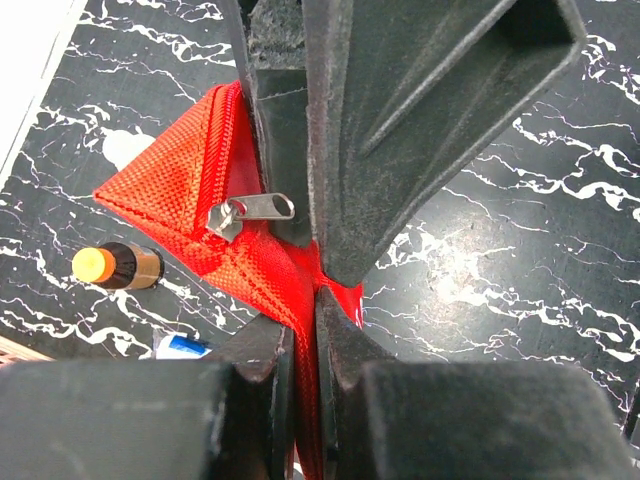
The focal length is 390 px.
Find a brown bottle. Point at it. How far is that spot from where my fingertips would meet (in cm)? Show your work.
Where the fingertips would meet: pixel (307, 292), depth ≈ 14.9 cm
Brown bottle: pixel (114, 265), depth ≈ 33.5 cm
Ahead = object depth − fingertip depth = 33.5 − 14.9 = 18.6 cm
Right of the fingertips ≈ -16.8 cm
Down from the fingertips ≈ 0.1 cm
Straight-line distance = √(ahead² + right² + down²) = √(18.6² + (-16.8)² + 0.1²) = 25.1 cm
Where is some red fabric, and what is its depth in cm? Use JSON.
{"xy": [198, 164], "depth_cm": 9.9}
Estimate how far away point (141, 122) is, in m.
0.433
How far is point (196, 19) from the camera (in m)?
0.441
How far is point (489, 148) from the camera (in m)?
0.412
